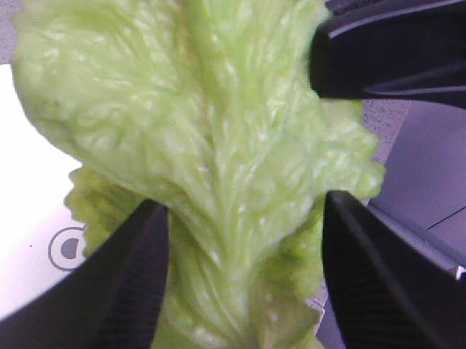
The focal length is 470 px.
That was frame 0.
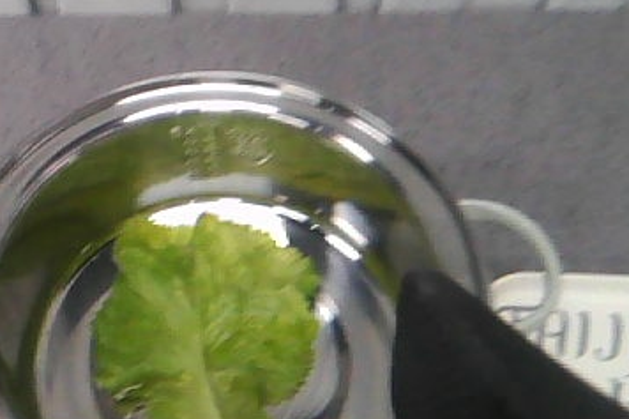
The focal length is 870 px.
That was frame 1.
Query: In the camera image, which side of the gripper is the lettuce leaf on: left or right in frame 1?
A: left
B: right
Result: B
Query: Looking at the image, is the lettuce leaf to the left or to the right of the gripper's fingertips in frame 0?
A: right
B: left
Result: B
